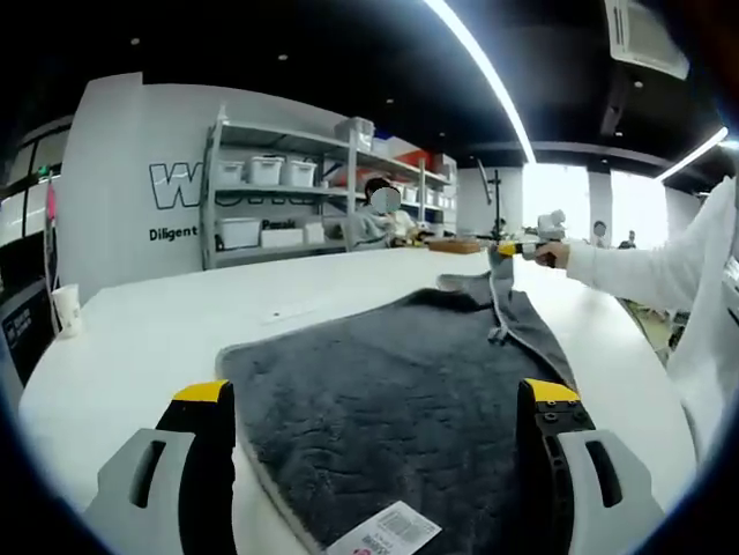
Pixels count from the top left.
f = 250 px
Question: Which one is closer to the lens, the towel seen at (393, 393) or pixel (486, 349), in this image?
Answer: The towel seen at (393, 393).

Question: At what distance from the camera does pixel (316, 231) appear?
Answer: 2.65 meters.

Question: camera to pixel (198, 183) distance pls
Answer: 1.84 meters.

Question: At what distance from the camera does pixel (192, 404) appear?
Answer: 0.07 meters.

